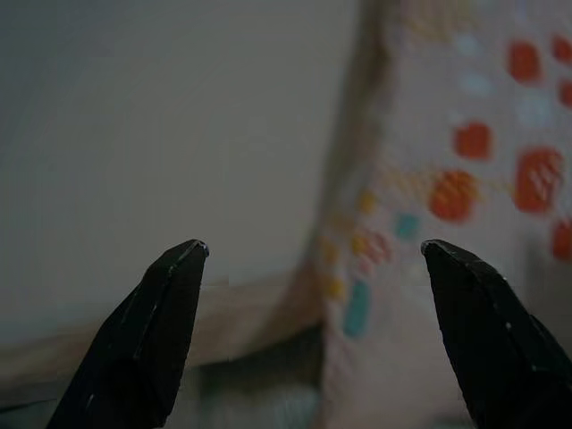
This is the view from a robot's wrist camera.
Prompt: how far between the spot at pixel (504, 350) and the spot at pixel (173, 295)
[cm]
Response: approx. 7.1 cm

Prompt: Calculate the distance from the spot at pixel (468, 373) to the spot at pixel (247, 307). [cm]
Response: approx. 28.1 cm

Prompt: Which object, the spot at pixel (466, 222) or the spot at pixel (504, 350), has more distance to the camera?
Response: the spot at pixel (466, 222)

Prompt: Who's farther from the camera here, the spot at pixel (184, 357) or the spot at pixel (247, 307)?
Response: the spot at pixel (247, 307)

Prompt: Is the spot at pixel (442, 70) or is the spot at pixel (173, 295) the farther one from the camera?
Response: the spot at pixel (442, 70)

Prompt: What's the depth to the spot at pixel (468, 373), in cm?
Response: approx. 8.4 cm

